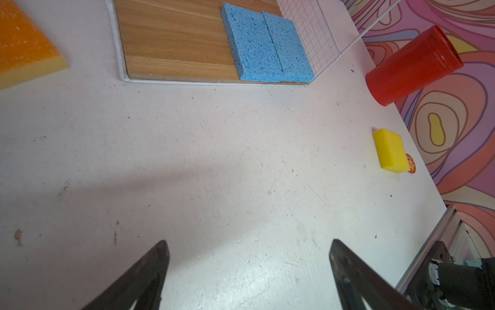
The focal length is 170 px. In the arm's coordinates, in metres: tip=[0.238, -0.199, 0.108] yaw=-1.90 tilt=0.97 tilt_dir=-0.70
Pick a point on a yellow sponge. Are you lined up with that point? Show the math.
Yellow sponge: pixel (390, 151)
Spot straight below the gripper: (201, 244)
Gap right in the picture ≈ 0.384 m
Gap up in the picture ≈ 0.157 m
Picture right, in the arm's axes = (cos(yaw), sin(yaw)) = (cos(-1.90), sin(-1.90)) = (-0.323, -0.946)
Picture up, in the arm's axes = (-sin(yaw), cos(yaw)) = (0.946, -0.323)
Move = gap right × picture right + gap up × picture up = 0.384 × (-0.323, -0.946) + 0.157 × (0.946, -0.323) = (0.024, -0.414) m
Target = tip + move = (0.238, -0.199) + (0.024, -0.414) = (0.262, -0.613) m
Length of the move = √(0.024² + (-0.414)²) = 0.415 m
Lined up (within 0.02 m)? 0.415 ≥ 0.02, so no
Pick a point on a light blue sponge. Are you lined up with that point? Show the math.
Light blue sponge: pixel (250, 39)
Spot straight below the gripper: (201, 244)
Gap right in the picture ≈ 0.037 m
Gap up in the picture ≈ 0.262 m
Picture right, in the arm's axes = (cos(yaw), sin(yaw)) = (cos(-1.90), sin(-1.90)) = (-0.323, -0.946)
Picture up, in the arm's axes = (-sin(yaw), cos(yaw)) = (0.946, -0.323)
Move = gap right × picture right + gap up × picture up = 0.037 × (-0.323, -0.946) + 0.262 × (0.946, -0.323) = (0.236, -0.120) m
Target = tip + move = (0.238, -0.199) + (0.236, -0.120) = (0.474, -0.319) m
Length of the move = √(0.236² + (-0.120)²) = 0.265 m
Lined up (within 0.02 m)? 0.265 ≥ 0.02, so no
